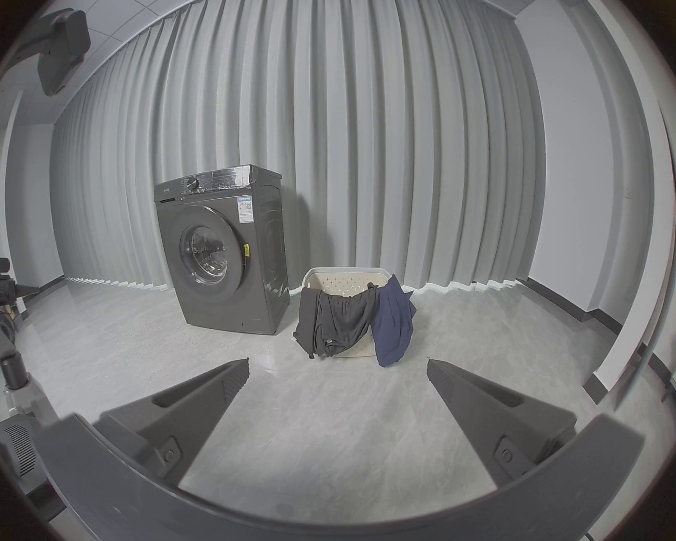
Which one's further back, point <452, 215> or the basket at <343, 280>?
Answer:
Of point <452, 215> and the basket at <343, 280>, the more remote from the camera is point <452, 215>.
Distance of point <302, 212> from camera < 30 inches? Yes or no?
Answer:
no
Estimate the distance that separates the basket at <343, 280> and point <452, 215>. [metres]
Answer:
The vector from the basket at <343, 280> to point <452, 215> has a length of 0.978 metres.
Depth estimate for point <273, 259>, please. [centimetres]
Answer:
Point <273, 259> has a depth from the camera of 98.0 centimetres.
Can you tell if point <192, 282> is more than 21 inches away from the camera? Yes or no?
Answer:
yes
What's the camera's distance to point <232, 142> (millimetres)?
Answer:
Point <232, 142> is at a depth of 1079 millimetres.
